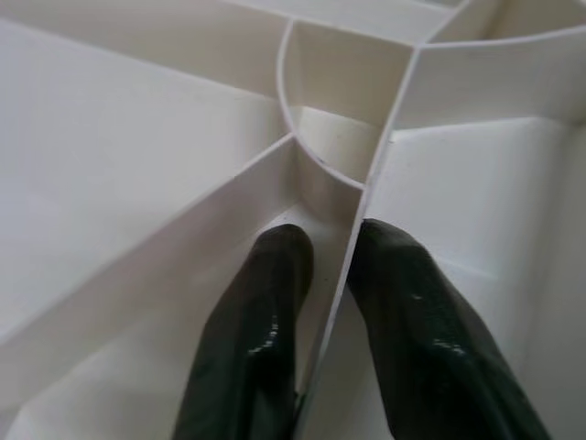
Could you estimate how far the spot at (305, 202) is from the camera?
Its depth is about 11.4 cm.
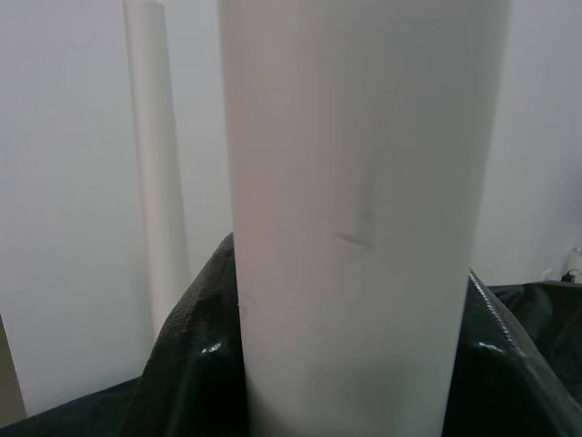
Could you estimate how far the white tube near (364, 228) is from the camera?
Its depth is about 6.2 cm.
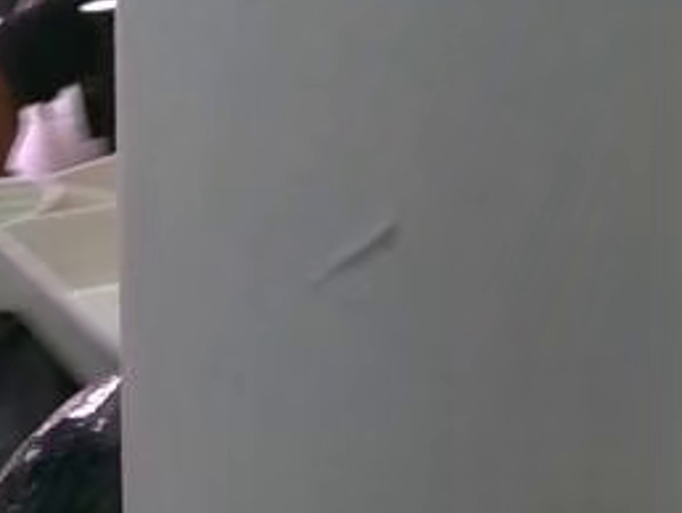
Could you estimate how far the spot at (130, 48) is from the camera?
Its depth is about 6.1 cm.
